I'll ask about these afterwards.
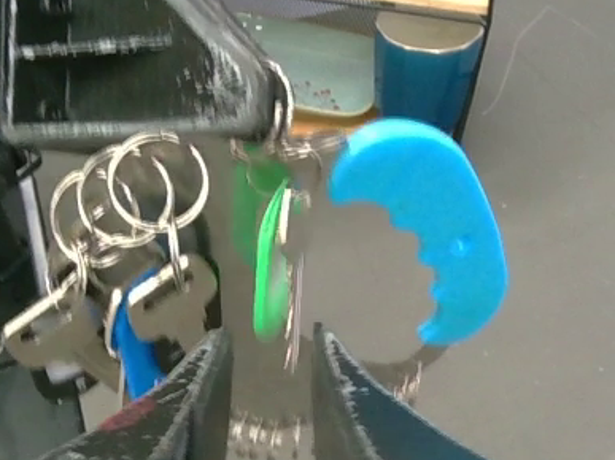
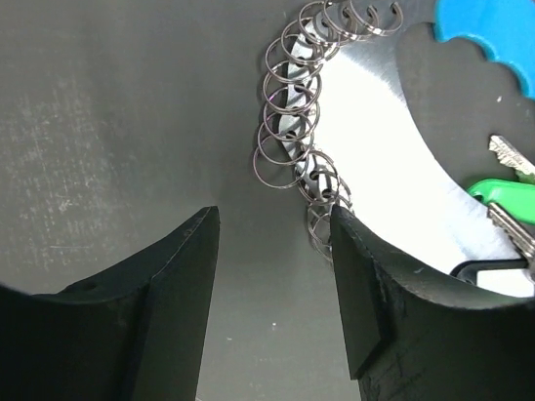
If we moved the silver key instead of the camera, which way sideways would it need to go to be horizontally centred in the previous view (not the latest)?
Right

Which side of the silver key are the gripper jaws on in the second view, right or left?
Left

